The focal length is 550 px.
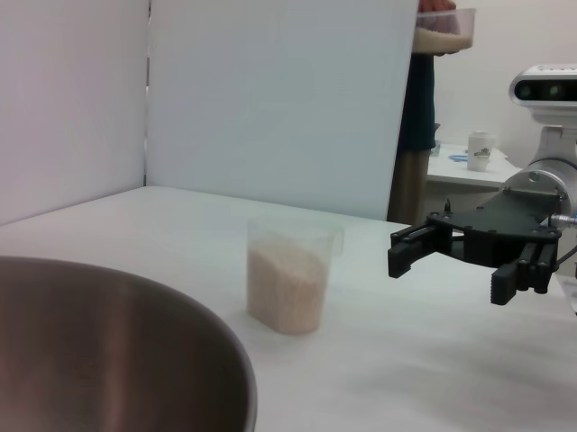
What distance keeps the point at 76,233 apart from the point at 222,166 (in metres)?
0.30

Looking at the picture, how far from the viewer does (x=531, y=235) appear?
344mm

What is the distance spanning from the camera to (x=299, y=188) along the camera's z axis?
843 millimetres

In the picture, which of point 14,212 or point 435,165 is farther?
point 435,165

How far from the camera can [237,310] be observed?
0.45 metres

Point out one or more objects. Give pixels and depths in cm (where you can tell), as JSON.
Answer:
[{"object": "person", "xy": [432, 81]}, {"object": "paper cup", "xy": [480, 149], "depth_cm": 181.6}]

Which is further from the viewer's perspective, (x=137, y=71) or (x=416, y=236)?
(x=137, y=71)

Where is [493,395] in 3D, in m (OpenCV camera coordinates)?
(0.137, 0.116, 0.361)

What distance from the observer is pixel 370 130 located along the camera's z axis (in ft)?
2.59

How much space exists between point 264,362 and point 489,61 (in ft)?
7.31

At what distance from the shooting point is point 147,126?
0.89m

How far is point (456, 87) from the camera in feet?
7.71

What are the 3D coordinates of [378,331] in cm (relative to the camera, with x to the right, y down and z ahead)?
(7.6, 9.1, 43.9)

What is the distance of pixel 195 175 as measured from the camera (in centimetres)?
88.7

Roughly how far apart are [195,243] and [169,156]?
0.31 meters

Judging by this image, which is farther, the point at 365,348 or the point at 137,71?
the point at 137,71

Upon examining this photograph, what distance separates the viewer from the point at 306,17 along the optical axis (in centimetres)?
77.7

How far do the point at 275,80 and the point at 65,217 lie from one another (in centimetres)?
35.2
